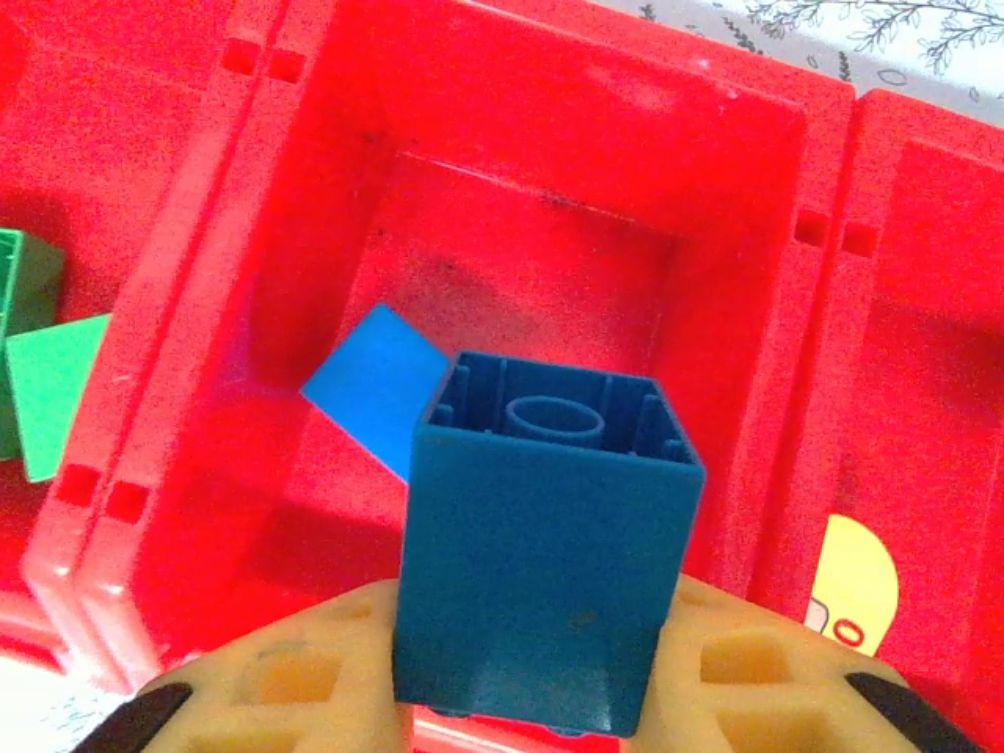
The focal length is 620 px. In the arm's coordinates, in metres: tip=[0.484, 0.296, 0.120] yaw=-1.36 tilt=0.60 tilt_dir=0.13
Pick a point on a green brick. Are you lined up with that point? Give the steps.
Green brick: pixel (50, 361)
Where the gripper would land if lowered straight down: (514, 609)
Gap right in the image ≈ -0.115 m
Gap up in the image ≈ 0.051 m
Image right, in the arm's axes = (cos(yaw), sin(yaw)) = (cos(-1.36), sin(-1.36)) = (0.209, -0.978)
Image up, in the arm's axes = (-sin(yaw), cos(yaw)) = (0.978, 0.209)
Move = gap right * image right + gap up * image up = -0.115 * (0.209, -0.978) + 0.051 * (0.978, 0.209) = (0.026, 0.123) m
Goal = tip + move = (0.484, 0.296) + (0.026, 0.123) = (0.510, 0.419) m
Distance to move = sqrt(0.026^2 + 0.123^2) = 0.126 m
Lined up (within 0.02 m)? 0.126 >= 0.02, so no
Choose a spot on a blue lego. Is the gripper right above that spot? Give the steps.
Blue lego: pixel (556, 487)
Where the gripper would land if lowered straight down: (514, 609)
Gap right in the image ≈ 0.003 m
Gap up in the image ≈ 0.019 m
Image right, in the arm's axes = (cos(yaw), sin(yaw)) = (cos(-1.36), sin(-1.36)) = (0.209, -0.978)
Image up, in the arm's axes = (-sin(yaw), cos(yaw)) = (0.978, 0.209)
Move = gap right * image right + gap up * image up = 0.003 * (0.209, -0.978) + 0.019 * (0.978, 0.209) = (0.019, 0.001) m
Goal = tip + move = (0.484, 0.296) + (0.019, 0.001) = (0.503, 0.297) m
Distance to move = sqrt(0.019^2 + 0.001^2) = 0.019 m
Lined up (within 0.02 m)? 0.019 < 0.02, so yes
